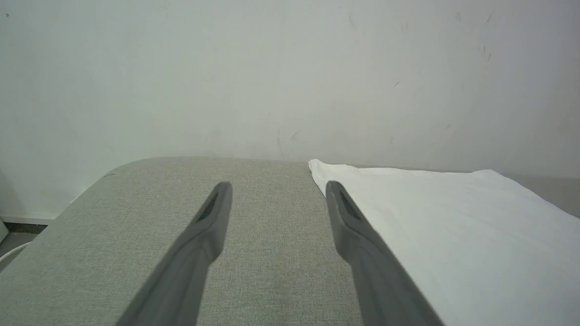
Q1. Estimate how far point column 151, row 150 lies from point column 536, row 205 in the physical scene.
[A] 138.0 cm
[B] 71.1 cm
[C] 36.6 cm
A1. B

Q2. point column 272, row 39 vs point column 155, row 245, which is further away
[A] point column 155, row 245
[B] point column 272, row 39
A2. B

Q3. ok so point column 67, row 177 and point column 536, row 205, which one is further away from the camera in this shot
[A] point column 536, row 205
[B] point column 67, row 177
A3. B

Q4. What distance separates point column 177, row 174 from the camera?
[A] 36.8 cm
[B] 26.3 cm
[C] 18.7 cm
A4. A

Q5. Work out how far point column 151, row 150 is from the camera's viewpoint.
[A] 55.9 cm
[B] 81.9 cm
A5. A

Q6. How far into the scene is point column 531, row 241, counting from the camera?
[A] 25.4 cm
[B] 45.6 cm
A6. A

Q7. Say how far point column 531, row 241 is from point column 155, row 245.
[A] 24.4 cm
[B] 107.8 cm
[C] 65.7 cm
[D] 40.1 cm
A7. D

